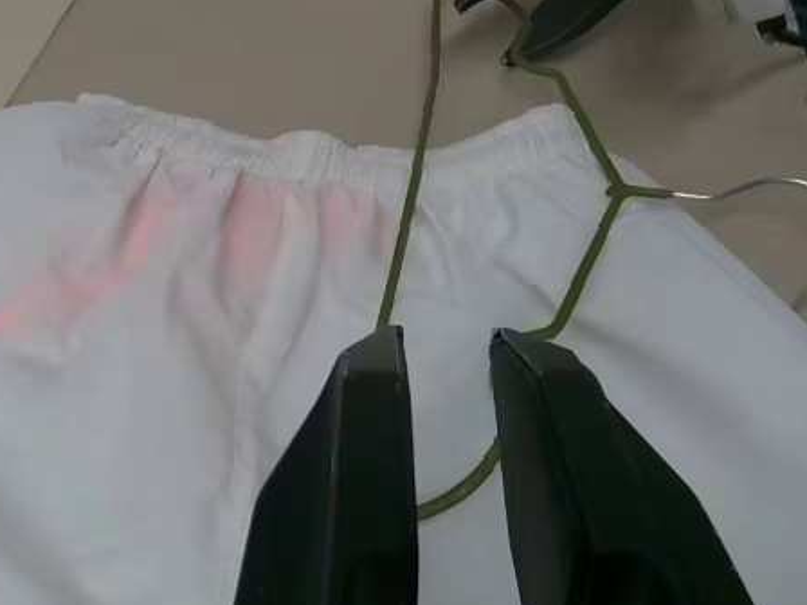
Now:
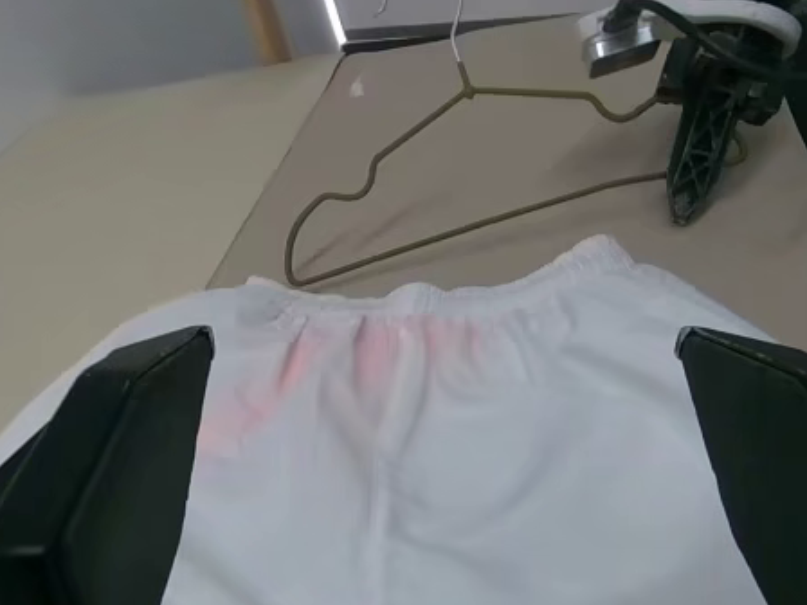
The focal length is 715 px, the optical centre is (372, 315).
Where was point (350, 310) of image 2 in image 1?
[221, 153]
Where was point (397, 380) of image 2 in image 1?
[276, 273]
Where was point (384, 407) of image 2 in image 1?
[257, 311]
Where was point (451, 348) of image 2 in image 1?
[351, 236]
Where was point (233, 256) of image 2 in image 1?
[66, 50]
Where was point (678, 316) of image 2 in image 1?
[642, 233]
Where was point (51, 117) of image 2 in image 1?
out of view
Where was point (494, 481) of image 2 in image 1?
hidden
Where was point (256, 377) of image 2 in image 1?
[84, 244]
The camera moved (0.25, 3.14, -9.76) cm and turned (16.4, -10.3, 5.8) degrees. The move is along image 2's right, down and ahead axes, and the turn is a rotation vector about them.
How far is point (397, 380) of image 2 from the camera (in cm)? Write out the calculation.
Same point in image 1: (276, 273)
Lens distortion: small
Without the rotation = (276, 273) rotated by (-16.4, 10.3, -5.8) degrees = (412, 484)
Disparity in y = 484 - 380 = 104 px
Pixels from centre = 484 - 315 = 169 px
Depth = (focal length * move down - pixels from centre * move ahead) / disparity = (715 * 3.14 - 169 * (-9.76)) / 104 = (2245.1 - (-1649.44)) / 104 = 3894.54 / 104 = 37.4 cm
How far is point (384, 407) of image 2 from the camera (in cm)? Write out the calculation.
Same point in image 1: (257, 311)
Lens distortion: small
Without the rotation = (257, 311) rotated by (-16.4, 10.3, -5.8) degrees = (396, 526)
Disparity in y = 526 - 407 = 119 px
Pixels from centre = 526 - 315 = 211 px
Depth = (focal length * move down - pixels from centre * move ahead) / disparity = (715 * 3.14 - 211 * (-9.76)) / 119 = (2245.1 - (-2059.36)) / 119 = 4304.46 / 119 = 36.2 cm
